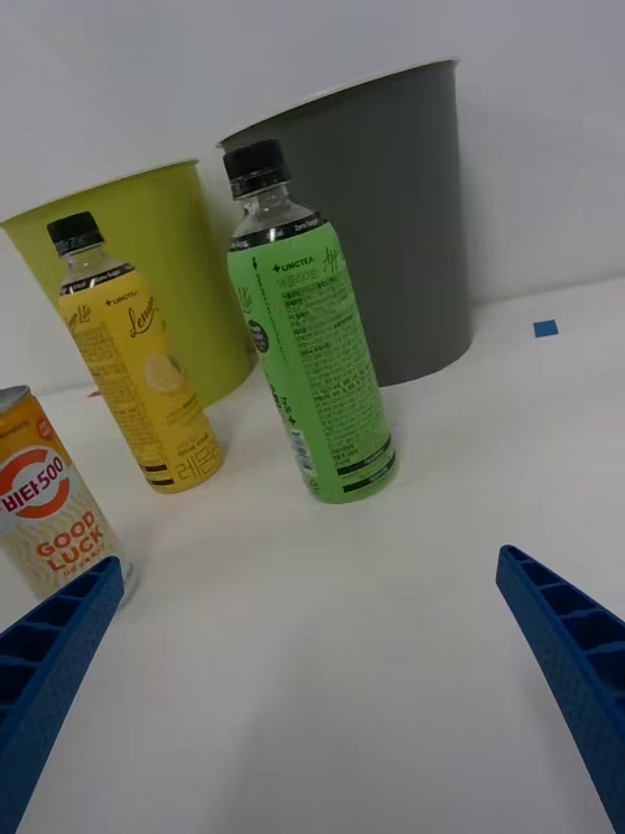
width across the green-labelled bottle at pixel (313, 344) (millimetres) ... 60
viewer distance to the light green bin at pixel (176, 280) (millimetres) ... 483
the yellow-labelled bottle at pixel (137, 372) camera distance (millimetres) ... 352
the green-labelled bottle at pixel (313, 344) or the gray bin at pixel (379, 222) nearer camera ... green-labelled bottle
